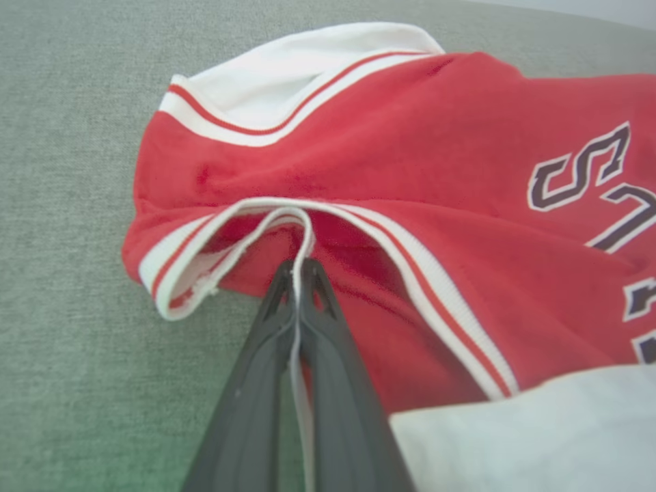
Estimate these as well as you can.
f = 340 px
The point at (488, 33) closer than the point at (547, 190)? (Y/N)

N

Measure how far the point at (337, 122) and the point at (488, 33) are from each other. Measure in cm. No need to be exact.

Just about 15 centimetres.

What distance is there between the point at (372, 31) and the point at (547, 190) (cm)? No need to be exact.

It comes to 13 centimetres.

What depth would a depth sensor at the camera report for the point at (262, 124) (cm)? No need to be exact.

It's about 16 centimetres away.

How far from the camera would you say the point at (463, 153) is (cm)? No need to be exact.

Looks like 18 centimetres.

